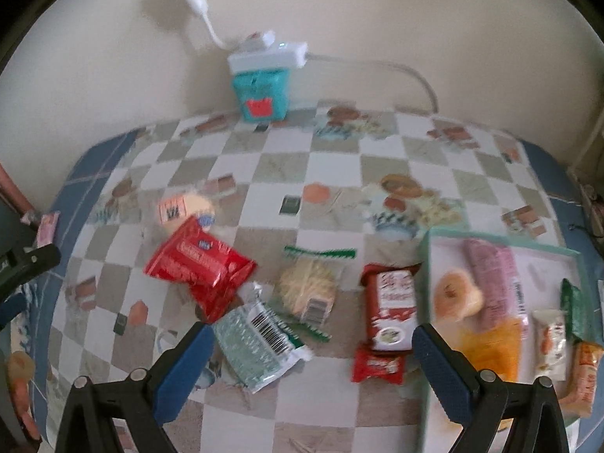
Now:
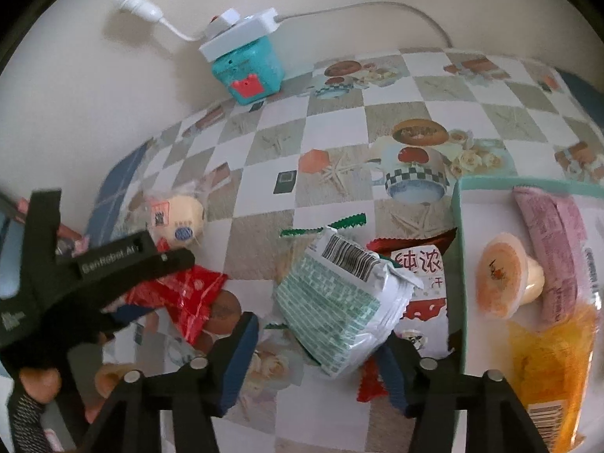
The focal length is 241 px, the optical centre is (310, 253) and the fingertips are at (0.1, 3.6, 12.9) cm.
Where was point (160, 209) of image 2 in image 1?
[173, 205]
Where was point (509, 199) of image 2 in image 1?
[462, 245]
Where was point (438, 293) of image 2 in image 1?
[410, 304]
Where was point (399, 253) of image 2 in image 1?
[384, 274]
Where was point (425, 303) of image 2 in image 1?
[401, 310]
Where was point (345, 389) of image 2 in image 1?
[339, 375]
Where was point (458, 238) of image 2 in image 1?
[425, 268]
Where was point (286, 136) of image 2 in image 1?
[292, 165]
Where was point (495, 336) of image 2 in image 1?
[450, 335]
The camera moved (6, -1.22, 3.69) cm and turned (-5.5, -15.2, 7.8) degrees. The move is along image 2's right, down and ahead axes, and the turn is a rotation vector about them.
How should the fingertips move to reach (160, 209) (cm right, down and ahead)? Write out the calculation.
Same point in image 1: (173, 205)
Lens distortion: too large to triangulate
Estimated depth ≈ 20.3 cm
Right of the camera ≈ -15.0 cm
Down from the camera ≈ -4.4 cm
Offset = (right, down, depth) - fingertips = (-15.0, -4.4, 20.3) - (0.1, 3.6, 12.9) = (-15.1, -8.0, 7.4) cm
Would closing now pinch that exact spot? no
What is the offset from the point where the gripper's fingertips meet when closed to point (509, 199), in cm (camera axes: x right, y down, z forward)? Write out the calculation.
Same point in image 1: (462, 245)
Lens distortion: too large to triangulate
Estimated depth ≈ 12.7 cm
Right of the camera ≈ 14.5 cm
Down from the camera ≈ -3.9 cm
Offset = (right, down, depth) - fingertips = (14.5, -3.9, 12.7) - (0.1, 3.6, 12.9) = (14.4, -7.5, -0.2) cm
Would closing now pinch that exact spot? no
